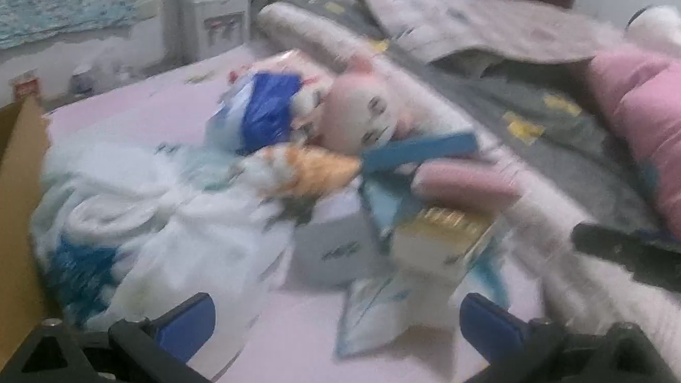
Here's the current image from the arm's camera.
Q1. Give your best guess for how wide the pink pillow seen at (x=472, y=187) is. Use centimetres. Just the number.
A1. 3.7

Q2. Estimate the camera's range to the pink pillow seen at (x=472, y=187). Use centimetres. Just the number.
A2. 27.3

